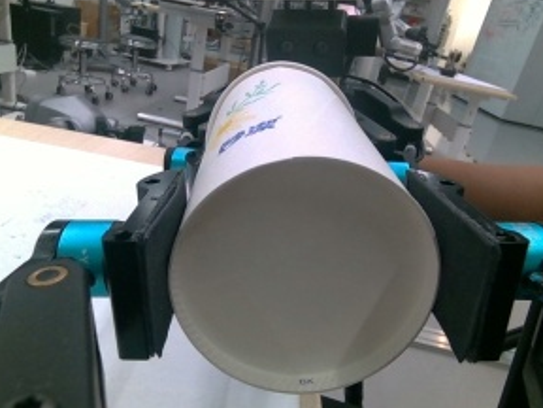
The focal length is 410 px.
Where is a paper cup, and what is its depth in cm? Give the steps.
Pixel: (304, 267)
Edges: (176, 315), (387, 169)
Size in the image = sqrt((387 - 176)^2 + (315 - 169)^2) = 257 px
True size: about 5.1 cm
Distance from the camera = focal length * true size / size in the image = 410 * 5.1 / 257 = 8.1 cm
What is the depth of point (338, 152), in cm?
7.9
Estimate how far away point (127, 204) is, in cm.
39.4
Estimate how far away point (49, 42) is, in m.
3.593
